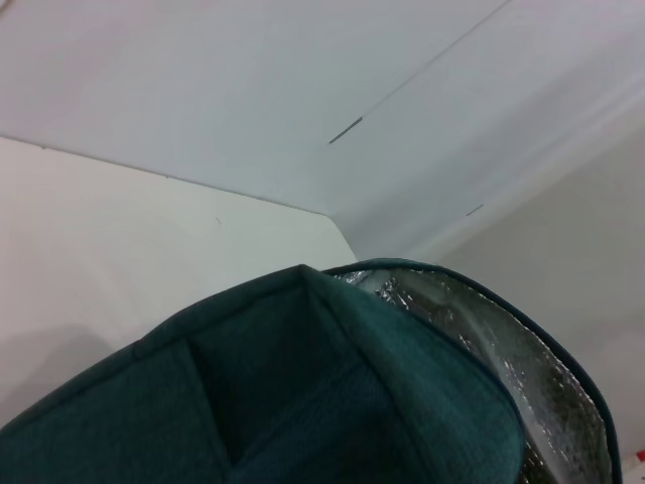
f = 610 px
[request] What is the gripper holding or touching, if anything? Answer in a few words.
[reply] No gripper is visible.
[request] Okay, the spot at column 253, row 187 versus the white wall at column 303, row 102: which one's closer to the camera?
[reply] The white wall at column 303, row 102.
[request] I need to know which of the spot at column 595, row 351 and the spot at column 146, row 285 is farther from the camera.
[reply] The spot at column 595, row 351.
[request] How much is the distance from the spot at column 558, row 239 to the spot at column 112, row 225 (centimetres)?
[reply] 131.4 cm.
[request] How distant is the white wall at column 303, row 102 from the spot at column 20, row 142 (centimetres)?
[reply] 23.6 cm.
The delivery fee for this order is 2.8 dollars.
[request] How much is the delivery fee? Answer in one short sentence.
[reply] The delivery fee is 2.8 dollars.
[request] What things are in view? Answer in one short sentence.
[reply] A dark green fabric bag with a shiny silver lining is in view, with pale flat surfaces behind it.
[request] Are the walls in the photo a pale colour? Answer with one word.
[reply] Yes
